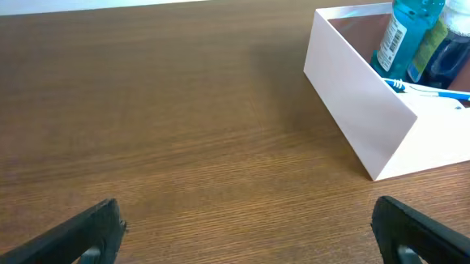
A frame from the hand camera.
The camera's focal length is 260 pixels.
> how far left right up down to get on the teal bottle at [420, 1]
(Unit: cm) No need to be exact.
right: 17 centimeters / up: 6 centimeters
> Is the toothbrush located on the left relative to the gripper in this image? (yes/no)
no
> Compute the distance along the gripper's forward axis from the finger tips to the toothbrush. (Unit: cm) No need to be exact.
roughly 22 centimeters
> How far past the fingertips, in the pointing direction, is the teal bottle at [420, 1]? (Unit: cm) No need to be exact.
roughly 22 centimeters
